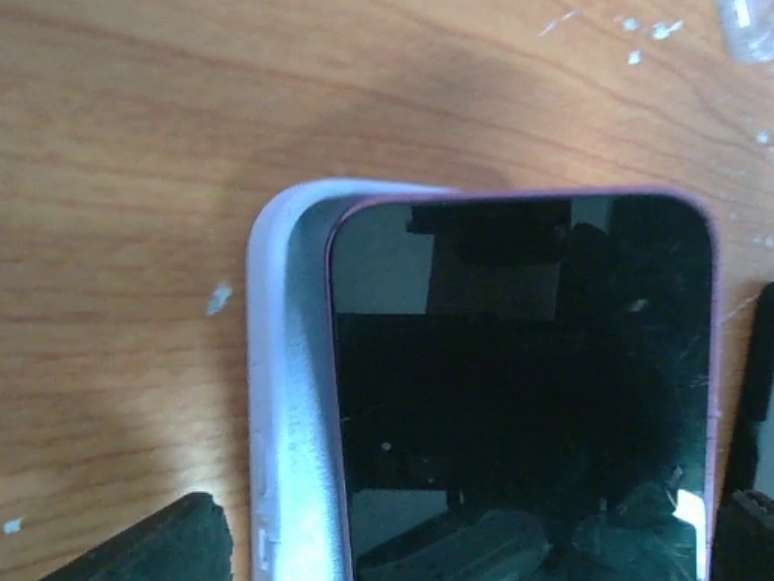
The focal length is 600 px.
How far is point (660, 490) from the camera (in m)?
0.108
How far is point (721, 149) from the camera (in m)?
0.216
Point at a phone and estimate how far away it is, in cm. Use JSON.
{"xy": [522, 438], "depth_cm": 10.5}
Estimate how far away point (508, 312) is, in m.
0.101
